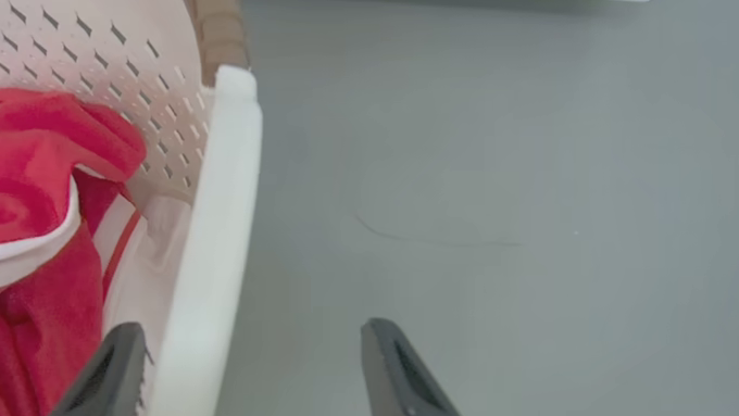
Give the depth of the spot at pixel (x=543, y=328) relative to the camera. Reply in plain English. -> The distance between the lens and the spot at pixel (x=543, y=328) is 22.8 centimetres.
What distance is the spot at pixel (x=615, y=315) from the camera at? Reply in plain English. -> The distance between the lens and the spot at pixel (x=615, y=315) is 23.3 centimetres.
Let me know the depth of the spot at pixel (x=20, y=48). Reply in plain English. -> Measured from the camera, the spot at pixel (x=20, y=48) is 16.9 centimetres away.
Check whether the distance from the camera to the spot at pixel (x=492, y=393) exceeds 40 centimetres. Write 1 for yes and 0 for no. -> 0
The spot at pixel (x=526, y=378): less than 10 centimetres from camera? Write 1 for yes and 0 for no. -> 0
